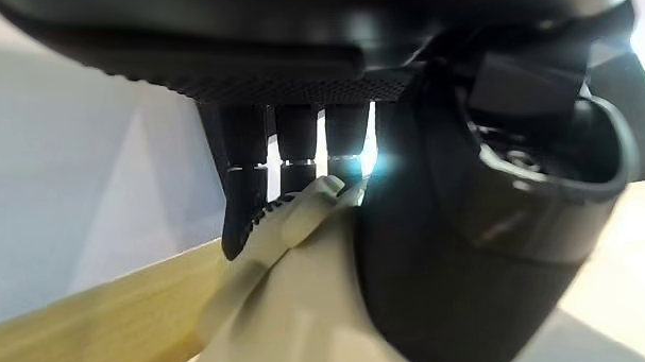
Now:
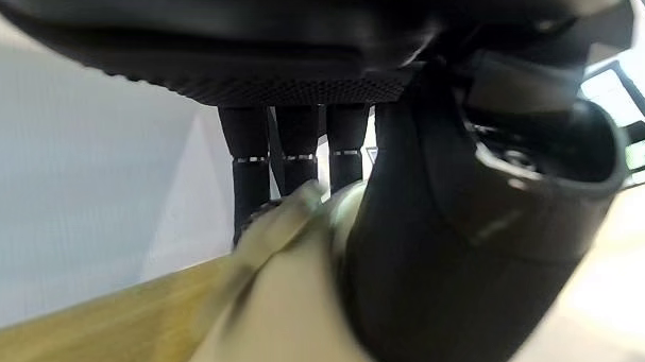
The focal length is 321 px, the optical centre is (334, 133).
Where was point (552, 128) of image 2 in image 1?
on the gripper
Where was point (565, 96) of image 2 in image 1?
on the gripper
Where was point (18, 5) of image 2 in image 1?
on the gripper
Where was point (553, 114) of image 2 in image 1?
on the gripper
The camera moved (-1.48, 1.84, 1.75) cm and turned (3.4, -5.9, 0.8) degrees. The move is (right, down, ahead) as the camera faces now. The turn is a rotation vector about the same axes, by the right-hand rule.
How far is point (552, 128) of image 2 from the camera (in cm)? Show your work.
Same point in image 1: it moves with the camera, so can't triangulate
Depth by eye ≈ 6.1 cm
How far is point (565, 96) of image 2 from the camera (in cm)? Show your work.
Same point in image 1: it moves with the camera, so can't triangulate
Depth by eye ≈ 6.0 cm
